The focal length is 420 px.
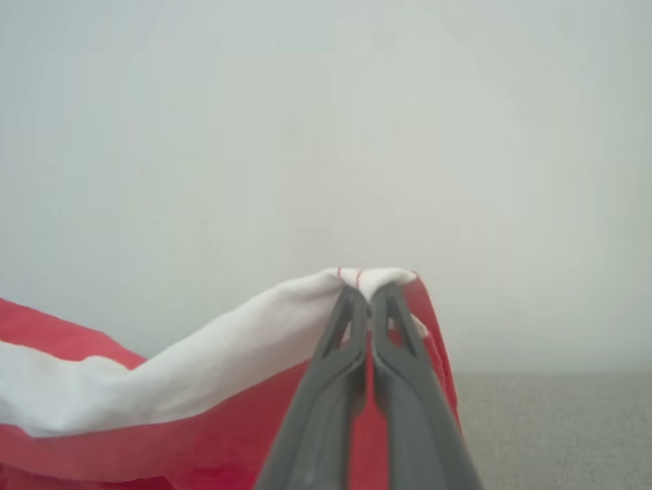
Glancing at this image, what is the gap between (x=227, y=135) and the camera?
0.633m

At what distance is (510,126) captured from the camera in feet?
1.612

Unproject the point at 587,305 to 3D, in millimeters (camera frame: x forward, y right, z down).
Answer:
(508, 352, 79)

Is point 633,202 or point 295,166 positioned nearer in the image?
point 633,202

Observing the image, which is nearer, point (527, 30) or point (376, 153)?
point (527, 30)

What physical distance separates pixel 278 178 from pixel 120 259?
34.3cm

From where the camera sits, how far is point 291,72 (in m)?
0.574

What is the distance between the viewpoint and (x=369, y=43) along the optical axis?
1.734 feet

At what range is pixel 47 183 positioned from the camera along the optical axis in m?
0.780

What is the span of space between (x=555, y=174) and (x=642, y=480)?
351 millimetres

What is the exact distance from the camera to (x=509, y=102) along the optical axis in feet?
1.594

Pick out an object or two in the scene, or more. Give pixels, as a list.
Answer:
- garment [96,421]

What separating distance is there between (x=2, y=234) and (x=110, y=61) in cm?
42.8

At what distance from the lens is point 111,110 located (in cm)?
69.2

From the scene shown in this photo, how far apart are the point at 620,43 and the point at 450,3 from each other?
196mm

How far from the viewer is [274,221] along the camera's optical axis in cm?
64.3

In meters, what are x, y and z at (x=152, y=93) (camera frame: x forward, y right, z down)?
(0.659, -0.248, -0.218)

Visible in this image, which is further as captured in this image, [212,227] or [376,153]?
[212,227]
